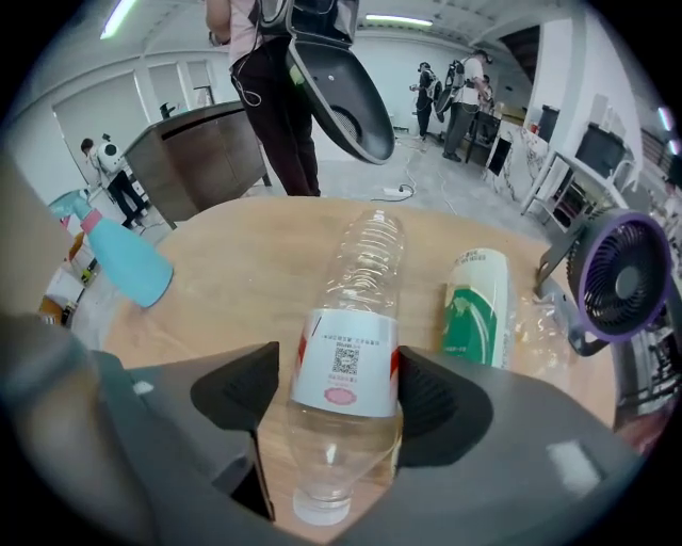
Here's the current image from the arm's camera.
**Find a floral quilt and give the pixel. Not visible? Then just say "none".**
none

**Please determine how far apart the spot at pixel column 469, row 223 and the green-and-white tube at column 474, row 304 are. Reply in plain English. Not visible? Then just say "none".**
The distance is about 20.1 cm.

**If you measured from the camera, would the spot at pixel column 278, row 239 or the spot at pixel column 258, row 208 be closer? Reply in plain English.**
The spot at pixel column 278, row 239 is nearer.

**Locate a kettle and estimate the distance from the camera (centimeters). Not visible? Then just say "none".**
none

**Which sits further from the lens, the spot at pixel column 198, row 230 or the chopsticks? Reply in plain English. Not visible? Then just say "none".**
none

